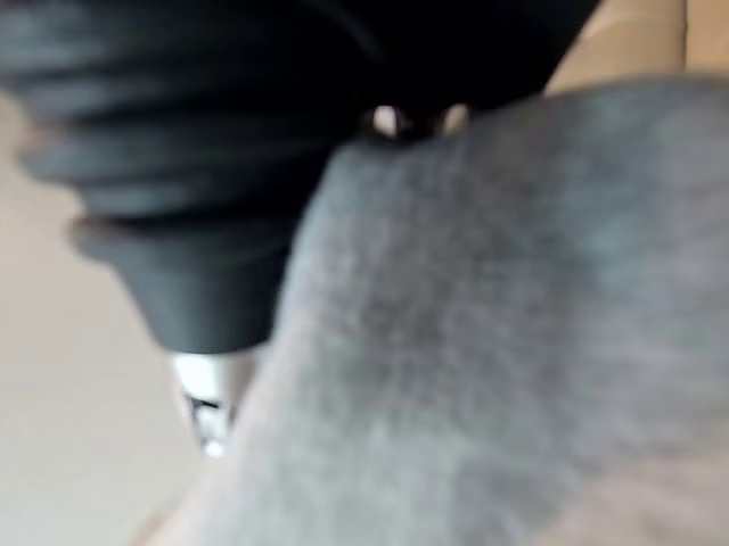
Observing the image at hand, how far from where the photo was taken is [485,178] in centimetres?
6.9

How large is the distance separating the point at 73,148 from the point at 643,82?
136 millimetres

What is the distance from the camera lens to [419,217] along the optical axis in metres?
0.08

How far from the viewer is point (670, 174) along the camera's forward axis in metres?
0.07

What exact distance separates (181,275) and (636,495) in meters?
0.13

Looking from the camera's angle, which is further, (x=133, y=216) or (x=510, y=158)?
(x=133, y=216)

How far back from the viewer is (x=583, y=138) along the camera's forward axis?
0.203 feet

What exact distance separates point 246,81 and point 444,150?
0.04m

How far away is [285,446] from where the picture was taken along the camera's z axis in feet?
0.23

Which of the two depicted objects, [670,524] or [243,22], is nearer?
[243,22]

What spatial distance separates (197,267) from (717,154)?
12.2 cm

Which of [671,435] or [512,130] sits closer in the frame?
[512,130]

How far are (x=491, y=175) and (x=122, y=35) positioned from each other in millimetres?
77

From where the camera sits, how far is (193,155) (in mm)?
78

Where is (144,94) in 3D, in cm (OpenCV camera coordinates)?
(-4.6, -4.2, 7.5)

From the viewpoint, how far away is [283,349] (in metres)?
0.08

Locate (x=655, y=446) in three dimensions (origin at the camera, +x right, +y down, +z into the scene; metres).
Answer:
(0.079, 0.042, 0.087)

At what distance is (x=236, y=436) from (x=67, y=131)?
91 mm

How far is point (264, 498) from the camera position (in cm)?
6.6

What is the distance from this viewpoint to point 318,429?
87mm

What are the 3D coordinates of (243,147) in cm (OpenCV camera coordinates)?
(-2.5, -3.1, 7.8)
